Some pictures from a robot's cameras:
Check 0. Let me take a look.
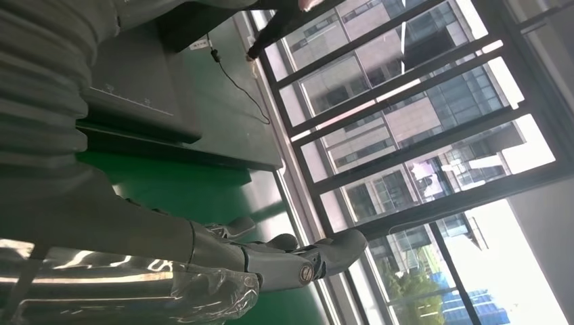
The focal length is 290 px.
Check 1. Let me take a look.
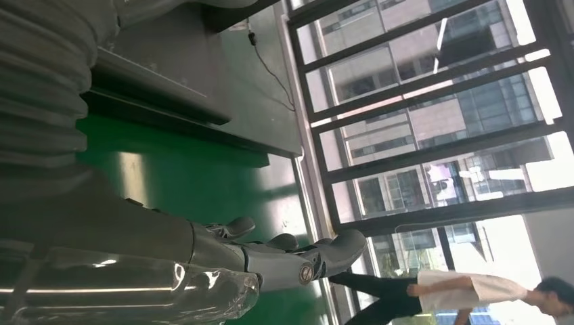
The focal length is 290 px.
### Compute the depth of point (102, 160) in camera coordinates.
0.343 metres

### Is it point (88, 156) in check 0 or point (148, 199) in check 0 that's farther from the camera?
point (148, 199) in check 0

